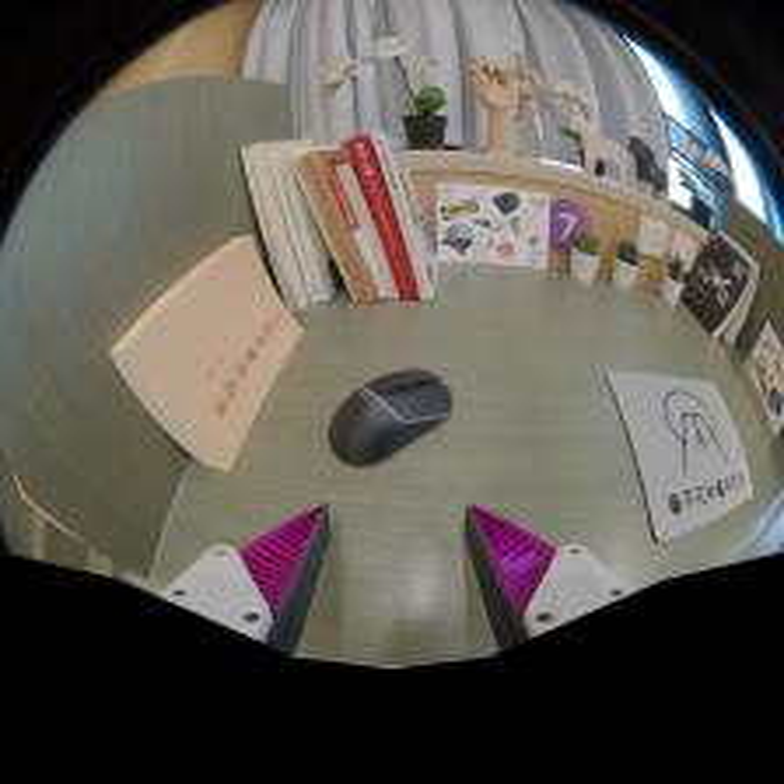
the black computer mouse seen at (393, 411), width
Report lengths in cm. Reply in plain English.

My estimate is 5.6cm.

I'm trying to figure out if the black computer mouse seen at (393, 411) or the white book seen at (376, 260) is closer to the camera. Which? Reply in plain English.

The black computer mouse is closer to the camera.

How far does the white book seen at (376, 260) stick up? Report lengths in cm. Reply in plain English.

I'd say 19.0cm.

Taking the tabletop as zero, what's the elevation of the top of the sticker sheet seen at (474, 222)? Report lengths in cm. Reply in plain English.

Its top is 12.8cm up.

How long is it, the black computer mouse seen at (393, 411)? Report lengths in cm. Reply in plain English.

I'd guess 10.6cm.

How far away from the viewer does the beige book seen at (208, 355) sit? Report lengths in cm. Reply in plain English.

That's 23.8cm.

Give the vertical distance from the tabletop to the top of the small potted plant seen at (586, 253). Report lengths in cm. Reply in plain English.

Its top is 8.1cm up.

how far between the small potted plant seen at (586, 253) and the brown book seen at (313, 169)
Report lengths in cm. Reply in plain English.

That's roughly 45.9cm.

